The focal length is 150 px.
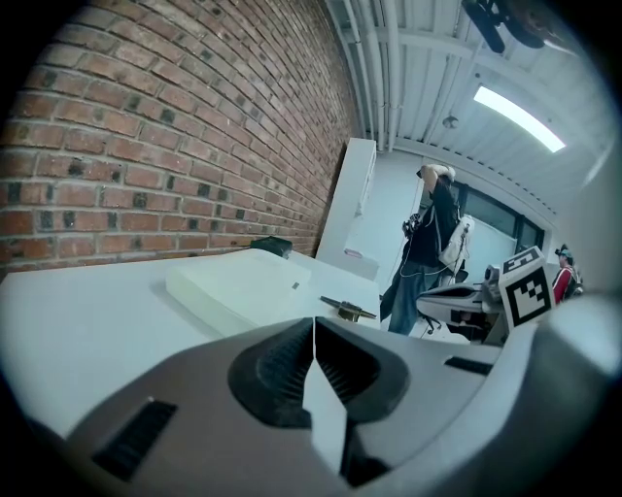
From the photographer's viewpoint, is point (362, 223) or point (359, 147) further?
point (362, 223)

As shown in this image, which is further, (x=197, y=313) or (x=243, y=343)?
(x=197, y=313)

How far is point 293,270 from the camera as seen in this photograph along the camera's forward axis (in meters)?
0.419

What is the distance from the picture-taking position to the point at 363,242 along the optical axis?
2365 millimetres

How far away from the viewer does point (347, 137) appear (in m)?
1.296

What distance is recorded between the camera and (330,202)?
150.6 cm

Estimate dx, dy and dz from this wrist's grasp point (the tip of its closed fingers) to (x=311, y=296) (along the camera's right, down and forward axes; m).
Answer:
(-0.001, 0.093, 0.312)

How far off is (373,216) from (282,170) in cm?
199.0

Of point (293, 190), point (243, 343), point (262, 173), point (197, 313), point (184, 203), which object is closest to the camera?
point (243, 343)

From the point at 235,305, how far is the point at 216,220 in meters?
0.401

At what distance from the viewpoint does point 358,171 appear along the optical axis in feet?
4.110

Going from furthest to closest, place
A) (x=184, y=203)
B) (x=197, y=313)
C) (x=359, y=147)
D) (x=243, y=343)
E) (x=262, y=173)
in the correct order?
1. (x=359, y=147)
2. (x=262, y=173)
3. (x=184, y=203)
4. (x=197, y=313)
5. (x=243, y=343)

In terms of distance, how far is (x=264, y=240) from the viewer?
0.672 m

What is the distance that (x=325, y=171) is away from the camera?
1131mm

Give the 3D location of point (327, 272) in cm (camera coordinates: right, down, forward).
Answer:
(8.4, 11.8, 67.9)

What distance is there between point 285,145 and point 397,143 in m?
2.362

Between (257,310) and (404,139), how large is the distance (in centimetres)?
300.3

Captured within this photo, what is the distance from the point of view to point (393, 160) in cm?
206.1

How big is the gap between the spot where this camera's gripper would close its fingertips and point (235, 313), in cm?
14.1

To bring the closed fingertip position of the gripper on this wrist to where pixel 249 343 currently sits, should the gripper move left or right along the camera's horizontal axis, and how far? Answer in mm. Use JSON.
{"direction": "left", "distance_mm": 39}

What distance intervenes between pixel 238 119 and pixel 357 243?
231.3 cm

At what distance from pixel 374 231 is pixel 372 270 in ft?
3.946

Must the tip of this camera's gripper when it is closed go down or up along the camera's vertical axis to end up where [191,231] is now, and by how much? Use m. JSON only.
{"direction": "up", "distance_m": 0.106}

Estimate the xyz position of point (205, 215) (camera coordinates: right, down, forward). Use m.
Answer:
(-0.353, -0.111, 0.431)

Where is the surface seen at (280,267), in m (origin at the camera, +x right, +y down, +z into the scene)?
(-0.083, 0.058, 0.412)

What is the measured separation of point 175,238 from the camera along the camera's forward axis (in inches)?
14.14
